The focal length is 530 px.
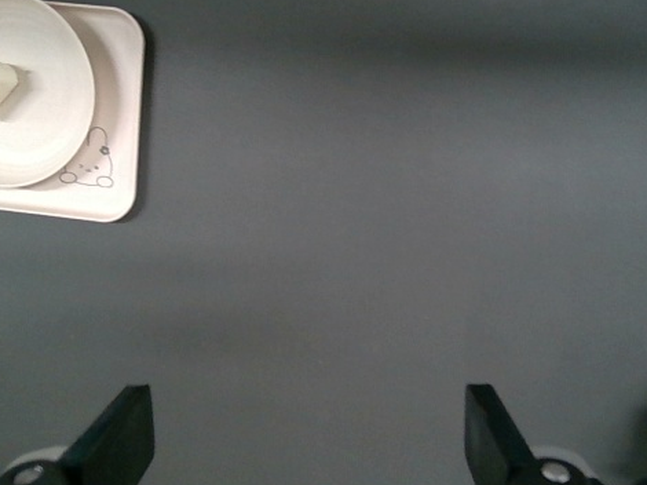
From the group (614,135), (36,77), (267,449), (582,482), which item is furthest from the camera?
(267,449)

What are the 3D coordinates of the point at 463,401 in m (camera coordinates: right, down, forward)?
(0.153, 0.173, 0.587)

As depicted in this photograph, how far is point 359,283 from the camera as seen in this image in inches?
22.55

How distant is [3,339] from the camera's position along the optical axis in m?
0.619

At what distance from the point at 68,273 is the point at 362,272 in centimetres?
32.8

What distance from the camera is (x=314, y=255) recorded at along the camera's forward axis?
571mm

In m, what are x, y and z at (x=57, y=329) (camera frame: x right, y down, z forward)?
(-0.302, 0.099, 0.611)

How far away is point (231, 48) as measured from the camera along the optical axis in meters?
0.540

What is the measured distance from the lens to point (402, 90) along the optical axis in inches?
20.99

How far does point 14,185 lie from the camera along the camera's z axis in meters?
0.571

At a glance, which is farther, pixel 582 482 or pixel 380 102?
pixel 380 102

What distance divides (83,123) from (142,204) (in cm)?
10.6

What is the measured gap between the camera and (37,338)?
0.615 m

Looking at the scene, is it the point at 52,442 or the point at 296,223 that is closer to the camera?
the point at 296,223

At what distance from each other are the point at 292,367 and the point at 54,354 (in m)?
0.274

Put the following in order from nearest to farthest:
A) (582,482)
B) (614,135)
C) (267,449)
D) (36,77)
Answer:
(582,482)
(614,135)
(36,77)
(267,449)

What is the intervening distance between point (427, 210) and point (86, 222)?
37.0 cm

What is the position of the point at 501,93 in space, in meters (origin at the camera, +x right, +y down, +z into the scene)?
(0.180, -0.151, 0.525)

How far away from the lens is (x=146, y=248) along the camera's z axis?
1.922ft

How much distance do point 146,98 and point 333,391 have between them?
37.6 cm

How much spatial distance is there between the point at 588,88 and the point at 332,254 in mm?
309

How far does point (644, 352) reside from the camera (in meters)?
0.560
